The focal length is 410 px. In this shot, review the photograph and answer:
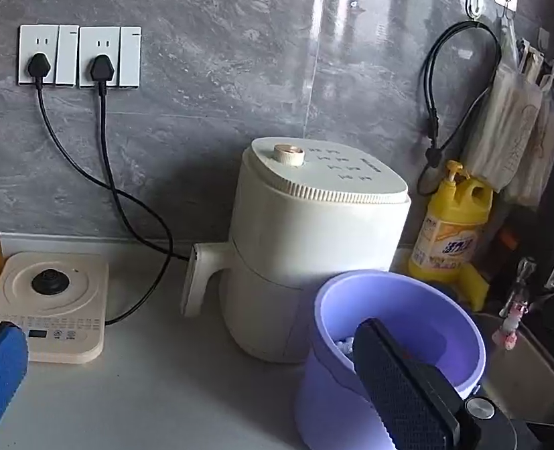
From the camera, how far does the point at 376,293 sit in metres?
0.49

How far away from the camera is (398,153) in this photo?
2.352 ft

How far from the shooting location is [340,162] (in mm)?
533

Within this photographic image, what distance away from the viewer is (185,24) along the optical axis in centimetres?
51.4

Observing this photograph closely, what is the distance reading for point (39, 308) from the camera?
488mm

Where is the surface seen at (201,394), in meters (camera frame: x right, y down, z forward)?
(-0.086, 0.209, 0.472)

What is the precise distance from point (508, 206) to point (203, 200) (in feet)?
2.14

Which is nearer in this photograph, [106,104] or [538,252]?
[106,104]

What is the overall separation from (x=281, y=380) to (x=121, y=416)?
210 mm

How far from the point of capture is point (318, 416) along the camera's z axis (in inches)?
15.75

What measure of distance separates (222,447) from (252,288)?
195mm

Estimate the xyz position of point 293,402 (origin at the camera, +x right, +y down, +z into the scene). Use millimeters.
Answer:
(28, 223, 489)

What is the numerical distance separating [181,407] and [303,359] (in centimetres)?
17.6

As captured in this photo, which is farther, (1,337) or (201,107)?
(201,107)

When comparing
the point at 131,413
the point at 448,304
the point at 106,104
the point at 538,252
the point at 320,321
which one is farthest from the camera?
the point at 538,252

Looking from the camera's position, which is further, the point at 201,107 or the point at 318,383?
the point at 201,107

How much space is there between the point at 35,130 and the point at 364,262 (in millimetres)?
489

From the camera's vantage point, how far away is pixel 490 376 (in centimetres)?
74.5

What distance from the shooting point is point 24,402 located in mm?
381

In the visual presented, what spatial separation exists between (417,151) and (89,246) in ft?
1.97

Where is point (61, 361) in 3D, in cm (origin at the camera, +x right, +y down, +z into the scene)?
(-25.6, 17.4, 43.8)

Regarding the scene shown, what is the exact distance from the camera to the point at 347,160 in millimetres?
545

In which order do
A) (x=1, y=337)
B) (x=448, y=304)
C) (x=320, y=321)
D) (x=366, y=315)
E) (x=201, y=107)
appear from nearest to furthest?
(x=1, y=337) → (x=320, y=321) → (x=448, y=304) → (x=366, y=315) → (x=201, y=107)
